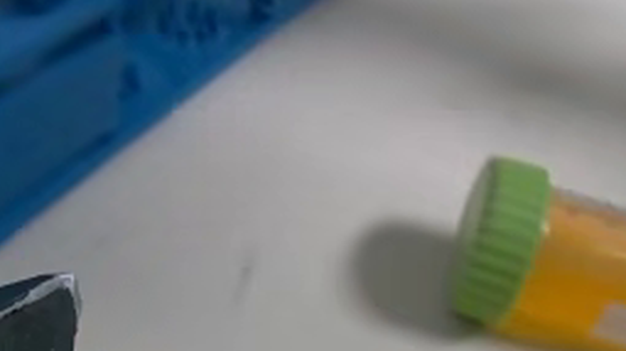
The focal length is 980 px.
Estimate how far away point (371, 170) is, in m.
0.24
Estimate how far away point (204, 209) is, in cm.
21.8
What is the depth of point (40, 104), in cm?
19.9
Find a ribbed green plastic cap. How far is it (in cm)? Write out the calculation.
Location: (506, 209)
Endpoints: (476, 319), (521, 161)
Size in pixels = sqrt((521 - 476)^2 + (319 - 161)^2) = 164 px
Actual size ≈ 3.4 cm
Distance = focal length * actual size / size in pixels = 980 * 3.4 / 164 = 20.3 cm
